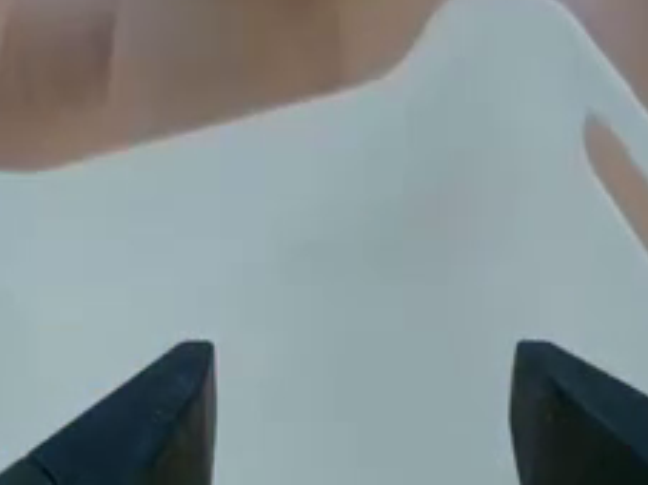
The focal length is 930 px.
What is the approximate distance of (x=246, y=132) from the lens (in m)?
0.329

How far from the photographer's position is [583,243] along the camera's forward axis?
0.973 ft

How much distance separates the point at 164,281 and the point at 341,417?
0.246ft

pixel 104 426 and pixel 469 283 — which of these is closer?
pixel 104 426

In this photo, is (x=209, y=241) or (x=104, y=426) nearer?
(x=104, y=426)

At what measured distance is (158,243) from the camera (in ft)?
1.002

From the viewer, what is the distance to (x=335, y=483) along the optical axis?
252 millimetres

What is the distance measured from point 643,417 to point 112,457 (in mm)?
47

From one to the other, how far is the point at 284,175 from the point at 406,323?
0.072 m

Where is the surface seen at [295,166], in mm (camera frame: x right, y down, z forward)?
(-10, -26, 321)

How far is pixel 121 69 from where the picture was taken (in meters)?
0.361

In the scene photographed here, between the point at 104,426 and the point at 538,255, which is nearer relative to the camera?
the point at 104,426

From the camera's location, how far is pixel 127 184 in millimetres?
317

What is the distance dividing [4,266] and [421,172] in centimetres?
14.3

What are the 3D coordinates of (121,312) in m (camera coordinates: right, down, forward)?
(-0.064, 0.022, 0.290)

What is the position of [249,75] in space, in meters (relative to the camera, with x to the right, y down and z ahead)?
(-0.029, -0.065, 0.355)

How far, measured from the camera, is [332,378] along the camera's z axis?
273mm

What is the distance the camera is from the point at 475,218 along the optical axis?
0.306m

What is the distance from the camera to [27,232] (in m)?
0.306

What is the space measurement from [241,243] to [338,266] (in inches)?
1.32
